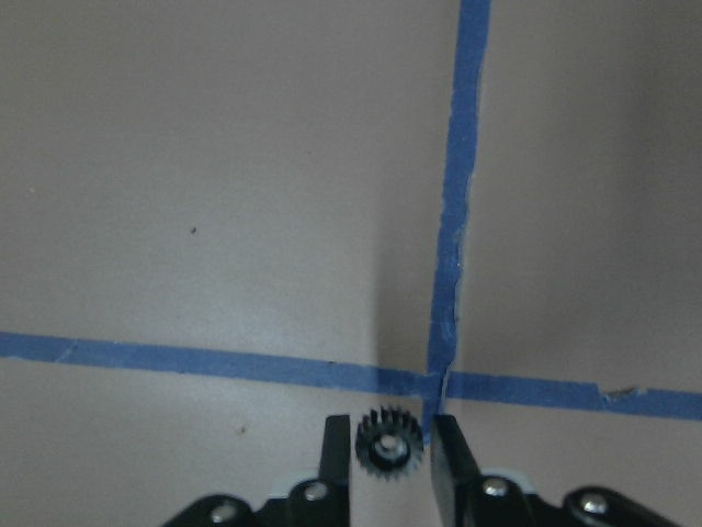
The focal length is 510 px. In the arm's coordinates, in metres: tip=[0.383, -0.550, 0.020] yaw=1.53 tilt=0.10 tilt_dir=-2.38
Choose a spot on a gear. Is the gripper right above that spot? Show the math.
Gear: at (388, 436)
Where the gripper would land: (391, 440)
Gap right in the picture ≈ 0.000 m
Gap up in the picture ≈ 0.001 m
Picture right, in the arm's axes = (cos(yaw), sin(yaw)) = (cos(1.53), sin(1.53)) = (0.041, 0.999)
Picture up, in the arm's axes = (-sin(yaw), cos(yaw)) = (-0.999, 0.041)
Move = gap right × picture right + gap up × picture up = 0.000 × (0.041, 0.999) + 0.001 × (-0.999, 0.041) = (-0.001, 0.000) m
Goal = tip + move = (0.383, -0.550) + (-0.001, 0.000) = (0.382, -0.550) m
Length of the move = √((-0.001)² + 0.000²) = 0.001 m
Lined up (within 0.02 m)? 0.001 < 0.02, so yes
